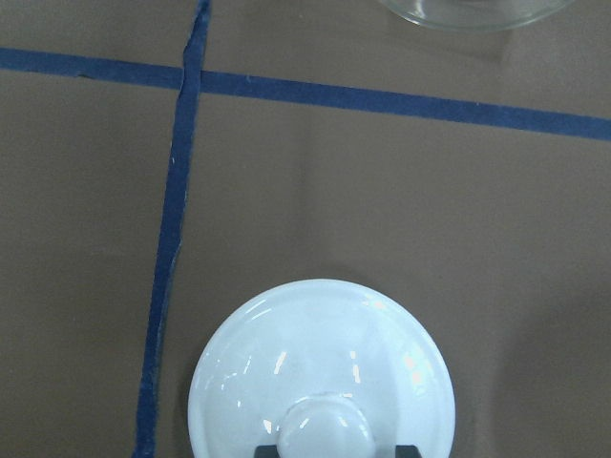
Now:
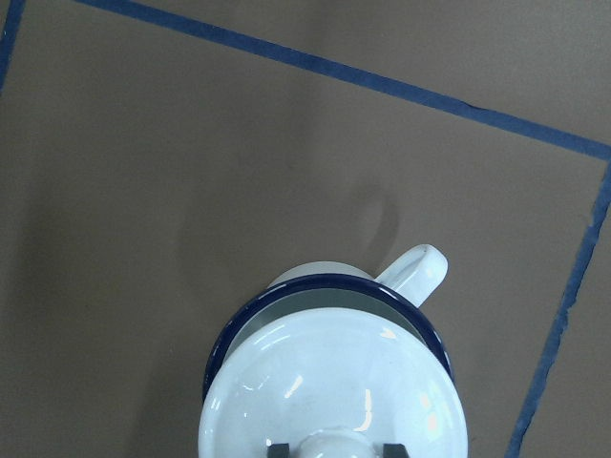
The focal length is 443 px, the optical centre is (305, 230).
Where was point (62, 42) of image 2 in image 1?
[270, 162]
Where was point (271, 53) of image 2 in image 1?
[577, 128]
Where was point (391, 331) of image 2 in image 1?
moved
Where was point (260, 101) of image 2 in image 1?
[573, 198]
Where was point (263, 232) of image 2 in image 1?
out of view
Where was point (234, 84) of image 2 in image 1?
[532, 180]
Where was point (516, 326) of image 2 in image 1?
out of view
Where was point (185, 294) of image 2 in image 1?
out of view
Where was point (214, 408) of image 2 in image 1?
moved
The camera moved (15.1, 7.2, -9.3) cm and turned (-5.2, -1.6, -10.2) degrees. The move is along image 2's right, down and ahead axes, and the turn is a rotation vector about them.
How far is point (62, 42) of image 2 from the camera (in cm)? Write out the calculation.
Same point in image 1: (270, 162)
Lens distortion: small
Without the rotation = (270, 162) rotated by (5.2, 1.6, 10.2) degrees = (298, 116)
Parallax in x = 298 - 62 = 236 px
Pixels from centre = 298 - 305 = -7 px
Depth = (focal length · move right - pixels from centre · move ahead) / parallax = (443 · 15.1 - (-7) · (-9.3)) / 236 = (6689.3 - 65.1) / 236 = 6624.2 / 236 = 28.1 cm
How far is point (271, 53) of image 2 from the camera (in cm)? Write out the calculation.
Same point in image 1: (577, 128)
Lens distortion: small
Without the rotation = (577, 128) rotated by (5.2, 1.6, 10.2) degrees = (618, 136)
Parallax in x = 618 - 271 = 347 px
Pixels from centre = 618 - 305 = 313 px
Depth = (focal length · move right - pixels from centre · move ahead) / parallax = (443 · 15.1 - 313 · (-9.3)) / 347 = (6689.3 - (-2910.9)) / 347 = 9600.2 / 347 = 27.7 cm
